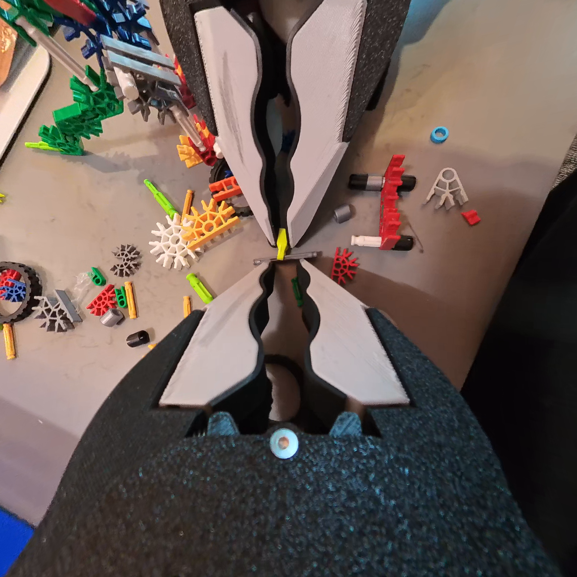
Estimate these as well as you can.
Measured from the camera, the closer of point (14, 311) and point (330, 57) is point (330, 57).
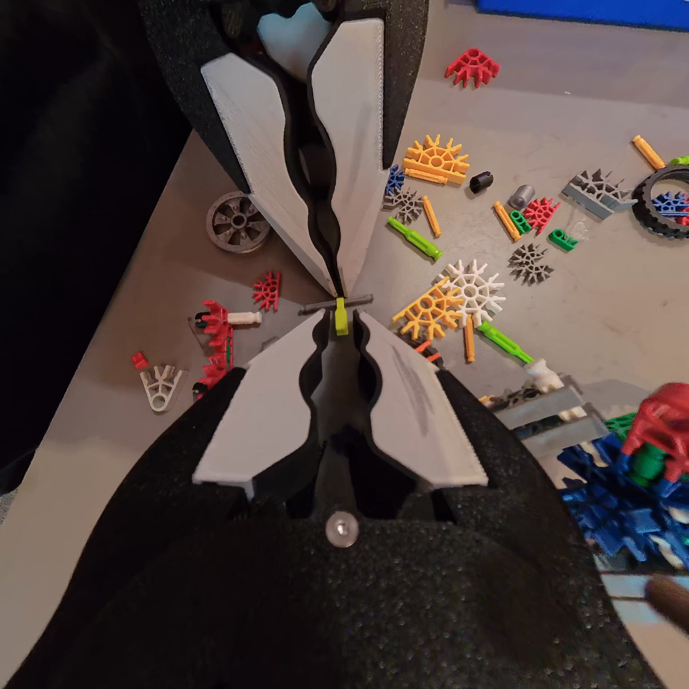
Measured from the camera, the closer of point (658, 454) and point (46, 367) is point (658, 454).
